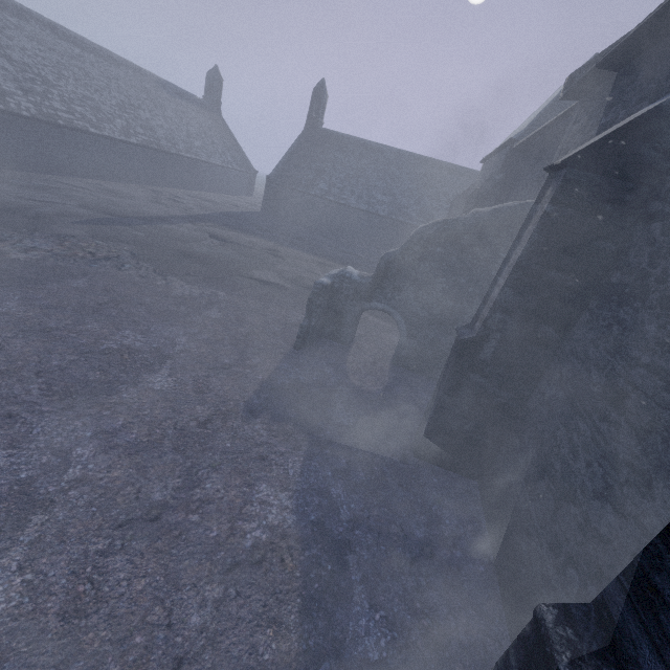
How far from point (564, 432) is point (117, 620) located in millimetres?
4815

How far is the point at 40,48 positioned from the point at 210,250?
71.4ft

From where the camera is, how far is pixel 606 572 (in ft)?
8.99

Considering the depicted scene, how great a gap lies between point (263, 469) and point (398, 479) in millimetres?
2101

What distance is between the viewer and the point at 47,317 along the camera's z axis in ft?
21.9

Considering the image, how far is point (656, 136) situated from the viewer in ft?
12.0

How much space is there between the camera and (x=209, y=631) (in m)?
2.97

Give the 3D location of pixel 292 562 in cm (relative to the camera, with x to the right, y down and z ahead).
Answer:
(-47, 251, 369)

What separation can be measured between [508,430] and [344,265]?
15.6 meters

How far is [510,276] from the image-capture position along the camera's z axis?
452 centimetres

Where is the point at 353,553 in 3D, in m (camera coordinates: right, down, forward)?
(0.22, 2.59, 3.97)

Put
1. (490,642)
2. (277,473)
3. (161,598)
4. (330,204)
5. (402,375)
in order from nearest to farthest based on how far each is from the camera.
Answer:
1. (161,598)
2. (490,642)
3. (277,473)
4. (402,375)
5. (330,204)

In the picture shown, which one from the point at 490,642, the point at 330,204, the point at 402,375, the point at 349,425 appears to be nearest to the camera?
the point at 490,642

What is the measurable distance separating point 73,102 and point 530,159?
27.9 meters

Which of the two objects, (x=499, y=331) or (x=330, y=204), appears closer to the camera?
(x=499, y=331)

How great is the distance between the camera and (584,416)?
12.0ft

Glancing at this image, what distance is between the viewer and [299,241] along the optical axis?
23.0m

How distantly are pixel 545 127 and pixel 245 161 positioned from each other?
40921 millimetres

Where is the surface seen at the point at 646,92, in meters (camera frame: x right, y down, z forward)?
(4.38, -3.41, 4.71)

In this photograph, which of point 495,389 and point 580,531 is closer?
point 580,531

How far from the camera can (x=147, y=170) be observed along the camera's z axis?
2783cm

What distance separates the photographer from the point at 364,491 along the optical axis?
191 inches
